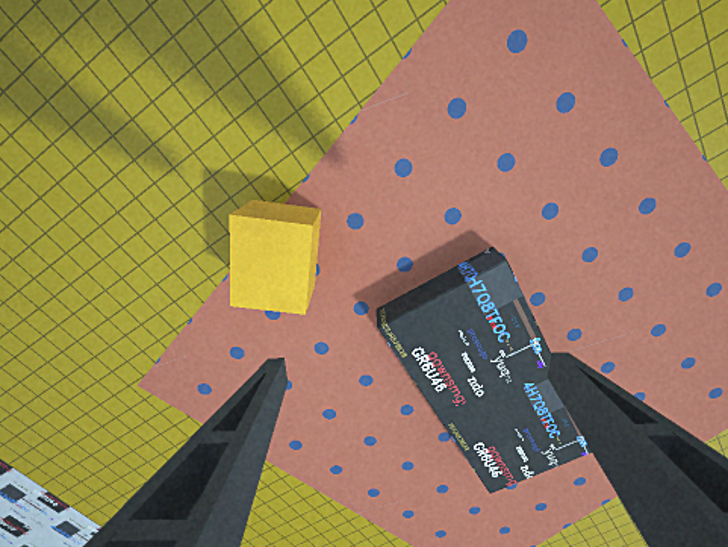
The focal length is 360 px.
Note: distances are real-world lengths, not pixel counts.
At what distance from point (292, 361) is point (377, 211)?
0.343ft

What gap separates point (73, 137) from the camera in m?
0.173

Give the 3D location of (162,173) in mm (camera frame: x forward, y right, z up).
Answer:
(179, -98, 49)

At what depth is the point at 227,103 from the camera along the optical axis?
6.58 inches

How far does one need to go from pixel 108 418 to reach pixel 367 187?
22.3cm

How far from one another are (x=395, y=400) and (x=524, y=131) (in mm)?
171

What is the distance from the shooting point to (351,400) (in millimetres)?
230

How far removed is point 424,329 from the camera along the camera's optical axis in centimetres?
18.6

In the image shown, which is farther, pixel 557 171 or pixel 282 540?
pixel 282 540

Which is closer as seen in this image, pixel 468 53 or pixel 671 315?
pixel 468 53

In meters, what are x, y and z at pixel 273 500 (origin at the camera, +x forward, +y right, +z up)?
(0.265, -0.067, -0.167)

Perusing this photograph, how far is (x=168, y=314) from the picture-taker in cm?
20.7

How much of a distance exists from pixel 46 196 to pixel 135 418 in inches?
5.62

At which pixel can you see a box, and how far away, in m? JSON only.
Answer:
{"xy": [483, 370], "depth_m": 0.195}

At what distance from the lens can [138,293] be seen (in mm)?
203

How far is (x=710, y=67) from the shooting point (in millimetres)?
161

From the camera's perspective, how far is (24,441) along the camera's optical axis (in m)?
0.243

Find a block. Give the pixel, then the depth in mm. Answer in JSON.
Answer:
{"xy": [273, 256], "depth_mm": 158}
